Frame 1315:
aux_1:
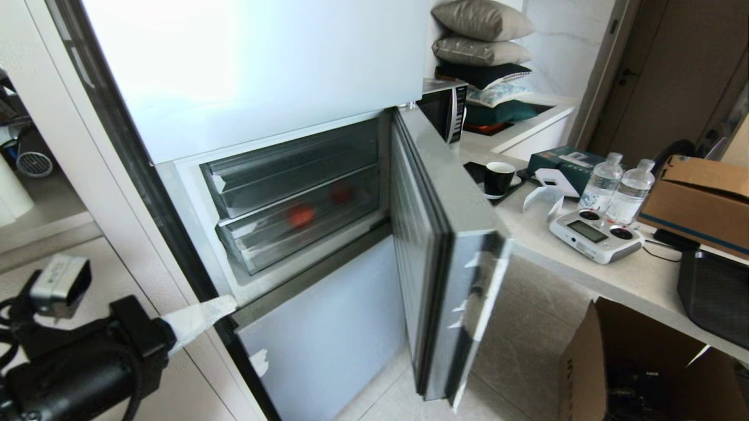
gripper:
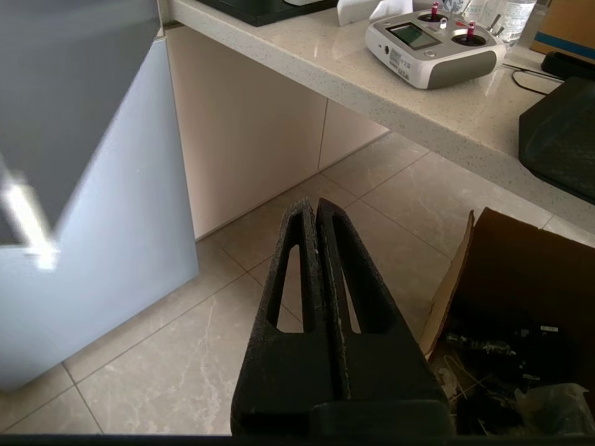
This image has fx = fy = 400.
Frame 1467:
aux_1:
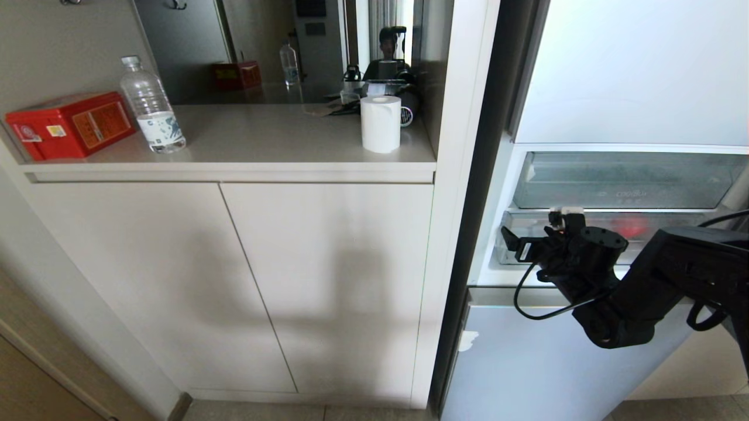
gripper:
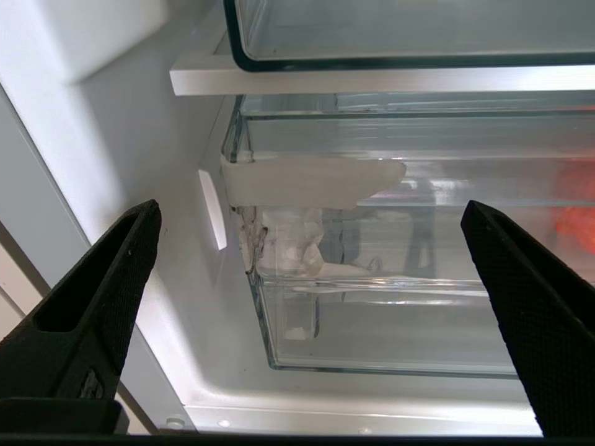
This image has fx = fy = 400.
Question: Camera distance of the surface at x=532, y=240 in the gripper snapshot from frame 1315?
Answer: approx. 113.3 cm

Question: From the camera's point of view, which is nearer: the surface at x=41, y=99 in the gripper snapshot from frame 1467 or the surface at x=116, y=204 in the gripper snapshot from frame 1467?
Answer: the surface at x=41, y=99 in the gripper snapshot from frame 1467

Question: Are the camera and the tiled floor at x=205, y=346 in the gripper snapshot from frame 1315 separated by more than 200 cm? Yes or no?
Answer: no

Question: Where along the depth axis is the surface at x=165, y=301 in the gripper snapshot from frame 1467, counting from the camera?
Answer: approx. 16.3 cm

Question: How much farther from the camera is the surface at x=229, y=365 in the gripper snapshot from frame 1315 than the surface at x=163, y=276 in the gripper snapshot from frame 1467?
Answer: 102.4 cm

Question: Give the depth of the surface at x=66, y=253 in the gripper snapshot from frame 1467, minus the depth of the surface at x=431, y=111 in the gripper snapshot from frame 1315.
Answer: -39.9 cm

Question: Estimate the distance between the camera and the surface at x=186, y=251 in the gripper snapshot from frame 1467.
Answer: approx. 17.0 cm

